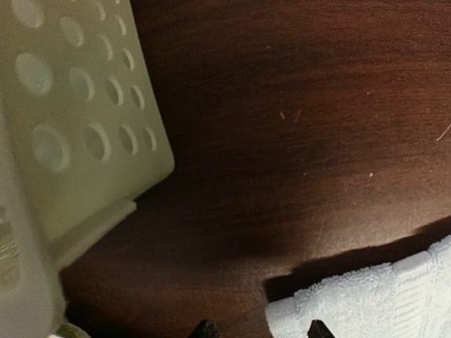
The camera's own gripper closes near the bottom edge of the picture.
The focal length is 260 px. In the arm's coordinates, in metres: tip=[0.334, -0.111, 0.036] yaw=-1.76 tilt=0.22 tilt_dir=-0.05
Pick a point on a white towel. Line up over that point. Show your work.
White towel: pixel (421, 316)
Where the gripper would land: (262, 293)
Error right in the image ≈ 0.089 m
Error up in the image ≈ -0.019 m
Image right, in the arm's axes = (cos(yaw), sin(yaw)) = (cos(-1.76), sin(-1.76)) = (-0.188, -0.982)
Image up, in the arm's axes = (-sin(yaw), cos(yaw)) = (0.982, -0.188)
Move = error right * image right + error up * image up = 0.089 * (-0.188, -0.982) + (-0.019) * (0.982, -0.188) = (-0.035, -0.084) m
Target = tip + move = (0.334, -0.111) + (-0.035, -0.084) = (0.299, -0.195) m
Distance to move = sqrt((-0.035)^2 + (-0.084)^2) = 0.091 m
Lined up to begin with (within 0.02 m)? 0.091 >= 0.02, so no
